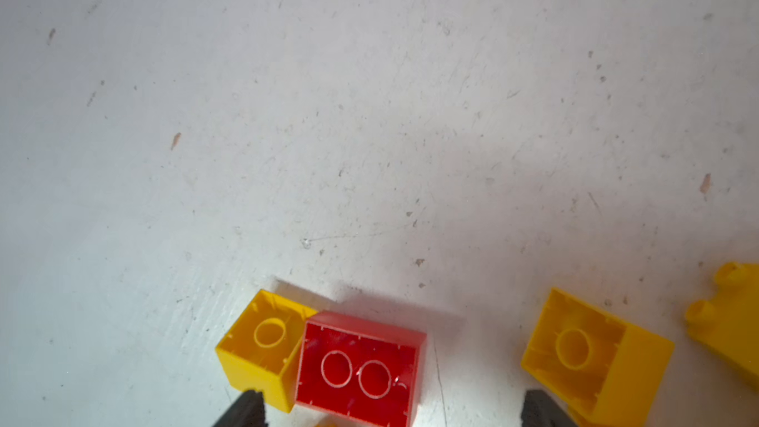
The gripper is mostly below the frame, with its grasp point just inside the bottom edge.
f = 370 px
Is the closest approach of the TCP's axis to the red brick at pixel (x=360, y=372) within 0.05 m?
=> Yep
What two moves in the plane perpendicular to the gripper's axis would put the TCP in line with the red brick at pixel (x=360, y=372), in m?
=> Left: 0.009 m / down: 0.034 m
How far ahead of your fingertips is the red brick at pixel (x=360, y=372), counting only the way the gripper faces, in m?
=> About 0.039 m
